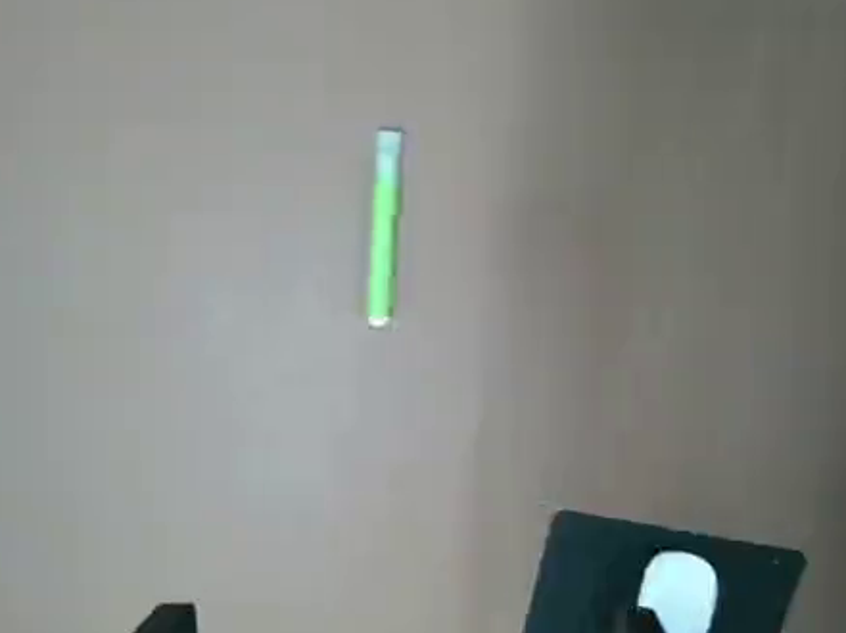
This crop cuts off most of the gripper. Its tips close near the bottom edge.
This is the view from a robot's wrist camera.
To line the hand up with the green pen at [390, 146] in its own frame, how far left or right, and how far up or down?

3.9 cm left / 16.2 cm up

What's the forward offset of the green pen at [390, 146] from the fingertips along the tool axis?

37.1 cm

